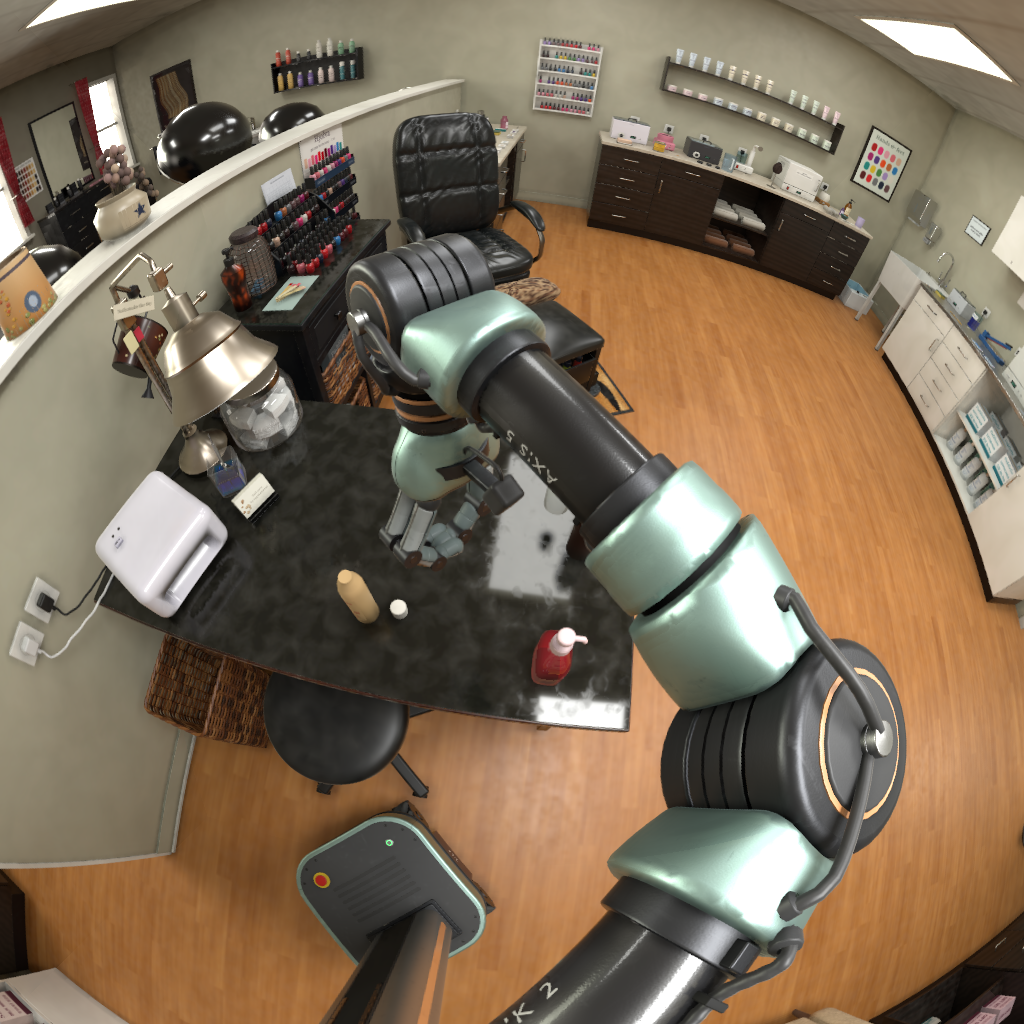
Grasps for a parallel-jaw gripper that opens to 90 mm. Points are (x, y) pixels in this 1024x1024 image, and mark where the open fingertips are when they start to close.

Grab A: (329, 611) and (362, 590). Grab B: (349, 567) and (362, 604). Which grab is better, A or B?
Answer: B

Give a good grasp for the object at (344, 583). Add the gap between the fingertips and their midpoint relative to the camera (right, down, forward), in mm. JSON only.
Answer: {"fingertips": [[335, 598], [368, 577]], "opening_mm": 61, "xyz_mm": [-245, 116, 653]}

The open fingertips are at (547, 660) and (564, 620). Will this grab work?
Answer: Yes

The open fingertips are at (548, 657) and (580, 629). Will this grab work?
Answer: Yes

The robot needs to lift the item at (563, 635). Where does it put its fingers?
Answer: [[549, 626], [585, 659]]

